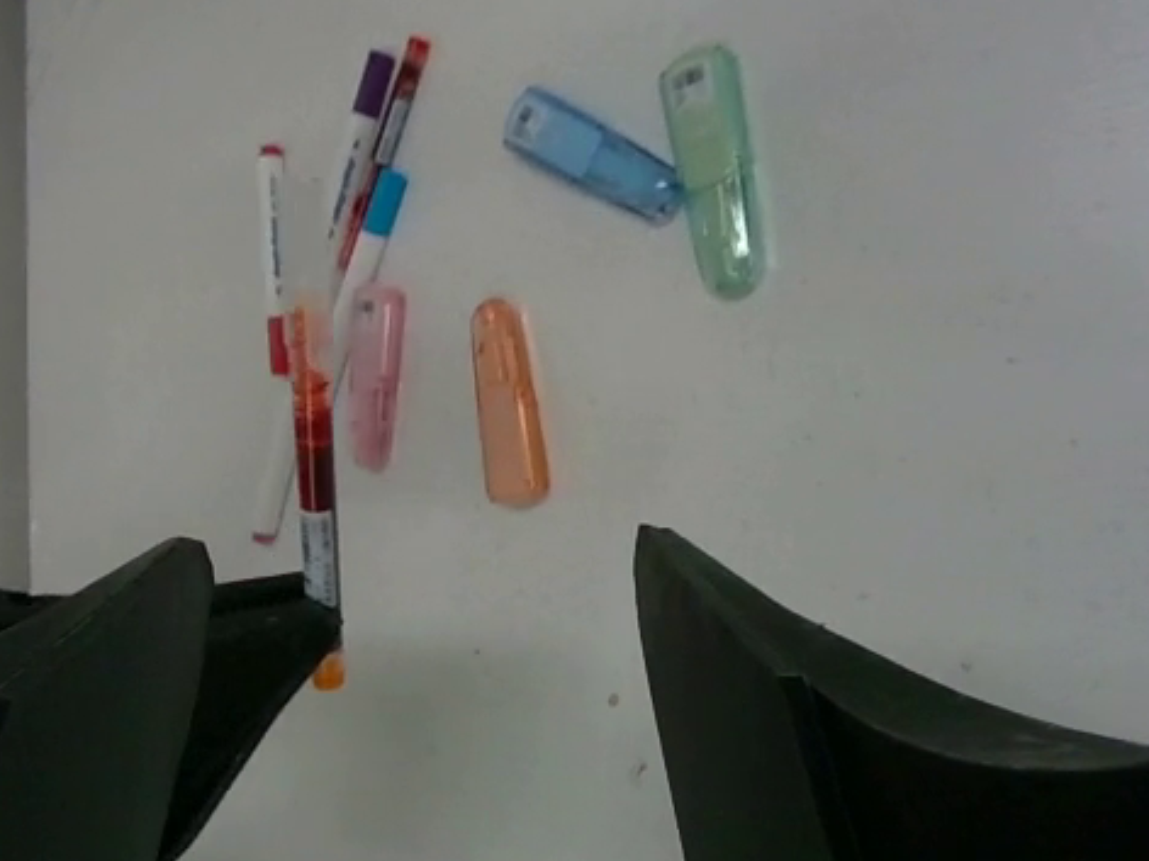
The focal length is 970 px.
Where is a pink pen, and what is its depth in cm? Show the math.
Position in the image: (378, 324)
Edge pixels: (365, 464), (380, 285)
Apparent size = sqrt((380 - 365)^2 + (464 - 285)^2) = 180 px
Real size ≈ 8.5 cm
Depth = focal length * real size / apparent size = 970 * 8.5 / 180 = 45.8 cm
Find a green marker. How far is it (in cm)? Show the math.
Position in the image: (702, 81)
Edge pixels: (695, 50), (732, 298)
Apparent size = sqrt((732 - 695)^2 + (298 - 50)^2) = 251 px
Real size ≈ 8.5 cm
Depth = focal length * real size / apparent size = 970 * 8.5 / 251 = 32.8 cm
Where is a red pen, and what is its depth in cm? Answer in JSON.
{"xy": [415, 57], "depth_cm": 43.2}
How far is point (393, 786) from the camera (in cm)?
45.1
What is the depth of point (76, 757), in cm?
9.8
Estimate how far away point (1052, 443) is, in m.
0.266
